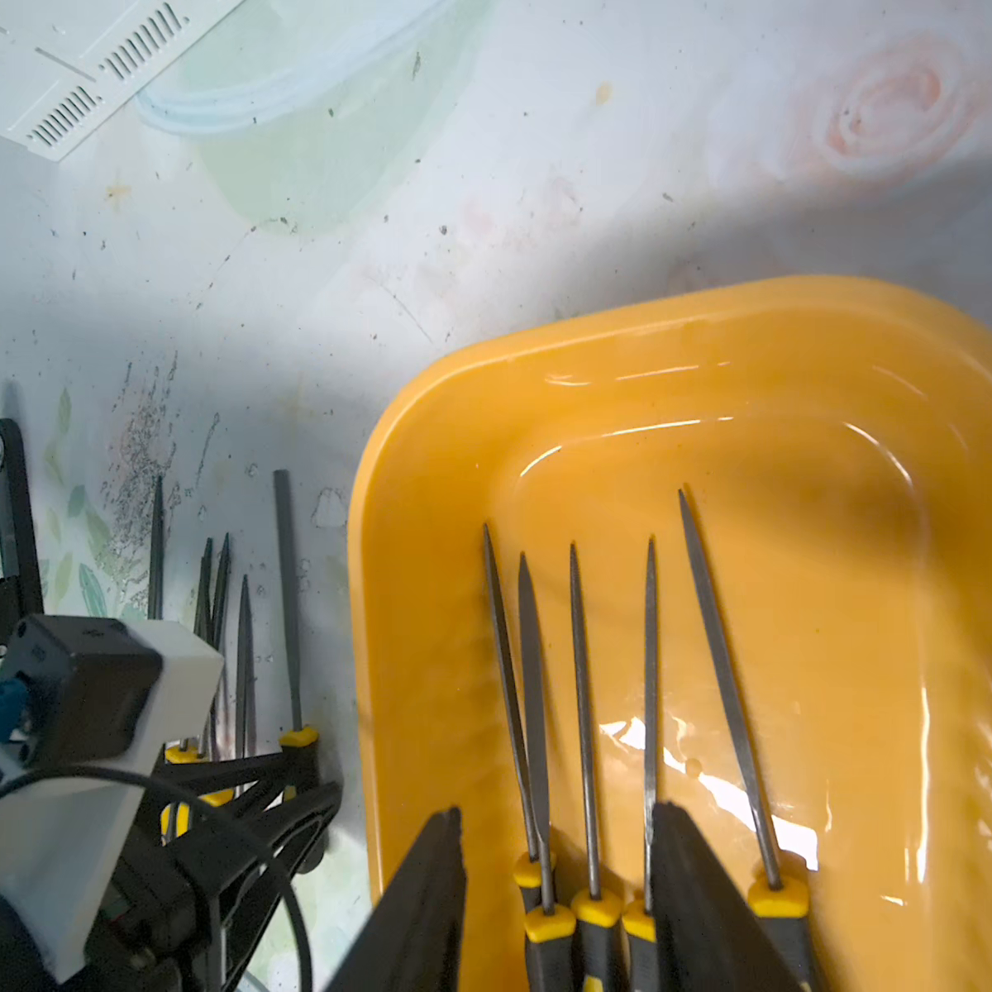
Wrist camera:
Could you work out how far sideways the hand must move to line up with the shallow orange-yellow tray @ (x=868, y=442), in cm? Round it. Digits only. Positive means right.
9
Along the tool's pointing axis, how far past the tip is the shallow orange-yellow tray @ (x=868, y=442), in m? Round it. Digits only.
0.09
